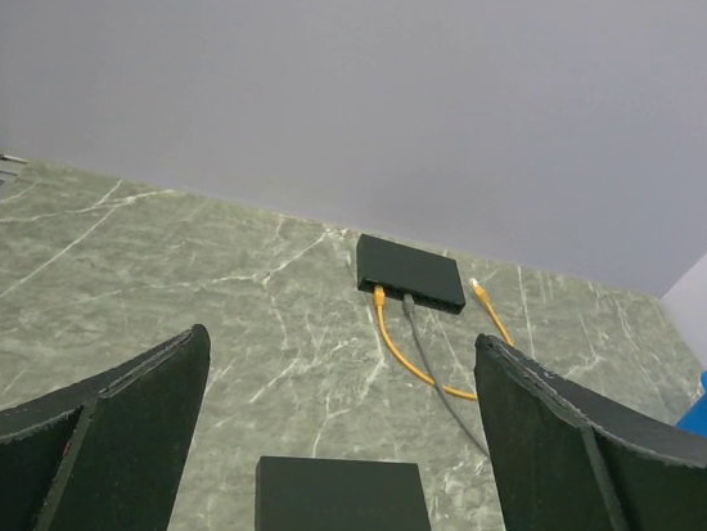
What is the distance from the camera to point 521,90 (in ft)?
2.25

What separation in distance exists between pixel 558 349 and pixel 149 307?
1.903 feet

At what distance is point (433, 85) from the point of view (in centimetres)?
67.1

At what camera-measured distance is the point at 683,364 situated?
2.787 feet

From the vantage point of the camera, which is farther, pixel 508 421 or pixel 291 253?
pixel 291 253

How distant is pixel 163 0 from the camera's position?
57.6 cm

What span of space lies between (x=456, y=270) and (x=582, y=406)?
0.70 m

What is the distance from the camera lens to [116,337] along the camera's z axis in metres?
0.52

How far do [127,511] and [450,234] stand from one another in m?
0.78

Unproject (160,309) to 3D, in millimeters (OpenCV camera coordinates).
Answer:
(-216, 49, 564)

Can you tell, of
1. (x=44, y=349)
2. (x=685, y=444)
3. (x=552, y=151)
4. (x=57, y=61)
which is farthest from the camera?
(x=552, y=151)

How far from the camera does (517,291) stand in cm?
83.7

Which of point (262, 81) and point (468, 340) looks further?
point (468, 340)

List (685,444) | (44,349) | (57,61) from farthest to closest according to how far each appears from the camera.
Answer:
(57,61) > (44,349) > (685,444)

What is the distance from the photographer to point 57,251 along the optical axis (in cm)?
57.4

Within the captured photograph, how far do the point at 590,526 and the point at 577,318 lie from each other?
33.18 inches

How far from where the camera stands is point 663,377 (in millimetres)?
801

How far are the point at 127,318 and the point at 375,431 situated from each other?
0.965ft

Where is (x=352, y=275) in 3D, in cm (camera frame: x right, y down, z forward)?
(-0.1, 1.5, 72.1)

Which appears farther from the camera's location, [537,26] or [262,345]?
[537,26]

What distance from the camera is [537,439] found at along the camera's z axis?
0.314 ft

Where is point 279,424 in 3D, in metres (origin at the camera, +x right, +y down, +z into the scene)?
(-0.075, 0.162, 0.508)

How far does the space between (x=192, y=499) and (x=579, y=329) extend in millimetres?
648
